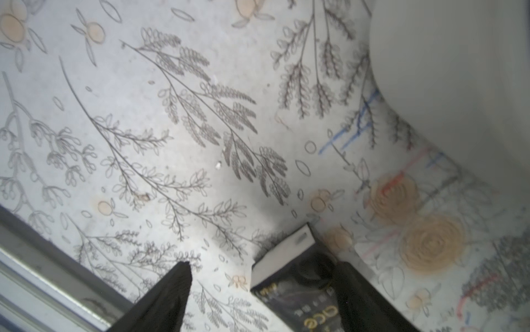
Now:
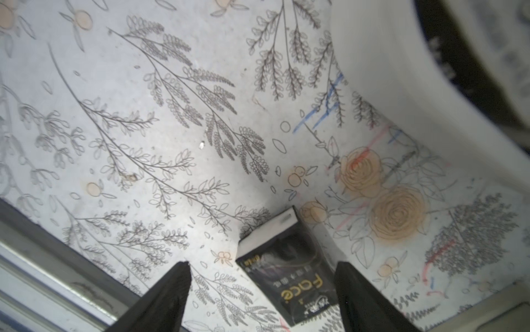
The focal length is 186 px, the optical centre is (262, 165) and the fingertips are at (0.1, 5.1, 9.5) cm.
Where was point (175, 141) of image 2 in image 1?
[191, 160]
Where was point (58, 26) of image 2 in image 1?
[70, 40]
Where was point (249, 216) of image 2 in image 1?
[267, 240]
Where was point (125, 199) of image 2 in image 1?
[137, 219]
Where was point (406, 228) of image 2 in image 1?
[441, 259]
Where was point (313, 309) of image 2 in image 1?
out of view
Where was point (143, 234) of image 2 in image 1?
[155, 255]
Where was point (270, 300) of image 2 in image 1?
[292, 329]
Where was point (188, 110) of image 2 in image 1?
[205, 129]
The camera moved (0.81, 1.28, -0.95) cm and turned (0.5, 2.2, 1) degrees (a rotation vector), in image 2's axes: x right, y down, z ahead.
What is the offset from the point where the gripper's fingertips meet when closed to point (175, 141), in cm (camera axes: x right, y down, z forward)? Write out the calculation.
Same point in image 1: (191, 160)
Lens distortion: small
Without the rotation = (191, 160) rotated by (-0.5, -2.2, -1) degrees = (183, 163)
Shift in y = 163 - 141 = 22 px
Pixels from centre = 163 - 165 = -2 px
Depth = (focal length * move down - pixels from centre * move ahead) / shift = (186 * 1.28 - (-2) * (-0.95)) / 22 = (238.08 - 1.9) / 22 = 236.18 / 22 = 10.7 cm
Right of the camera = (x - centre x) * depth / focal length = (175 - 262) * 10.7 / 186 = -5.0 cm
Down from the camera = (y - centre y) * depth / focal length = (141 - 165) * 10.7 / 186 = -1.4 cm
Offset = (right, down, depth) - fingertips = (-5.0, -1.4, 10.7) - (0.1, 5.1, 9.5) = (-5.1, -6.5, 1.2) cm
Would closing now pinch that exact spot? no
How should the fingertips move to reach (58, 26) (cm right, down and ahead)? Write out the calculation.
Same point in image 1: (70, 40)
Lens distortion: small, but non-square pixels can throw off triangulation
Estimated depth ~ 9.7 cm
Right of the camera ~ -10.7 cm
Down from the camera ~ -6.8 cm
Offset = (right, down, depth) - fingertips = (-10.7, -6.8, 9.7) - (0.1, 5.1, 9.5) = (-10.8, -11.9, 0.2) cm
Would closing now pinch that exact spot? no
